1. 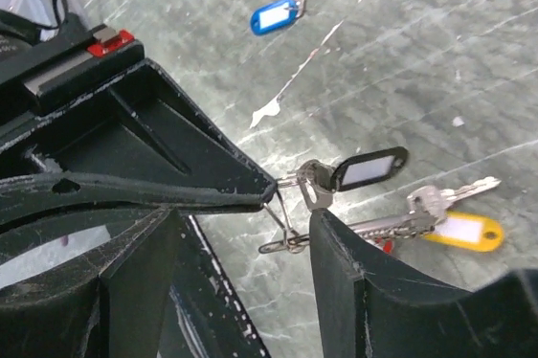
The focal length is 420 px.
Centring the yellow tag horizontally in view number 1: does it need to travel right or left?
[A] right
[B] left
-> B
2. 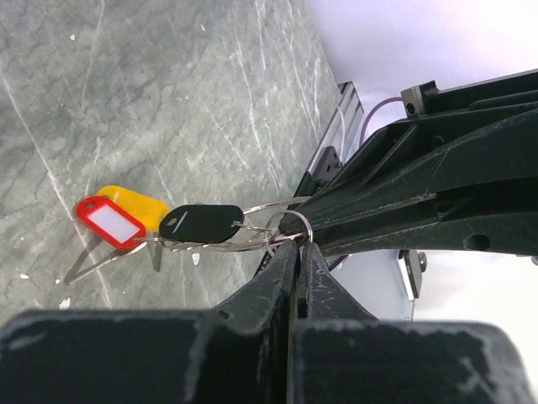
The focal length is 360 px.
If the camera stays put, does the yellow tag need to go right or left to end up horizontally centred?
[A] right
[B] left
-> A
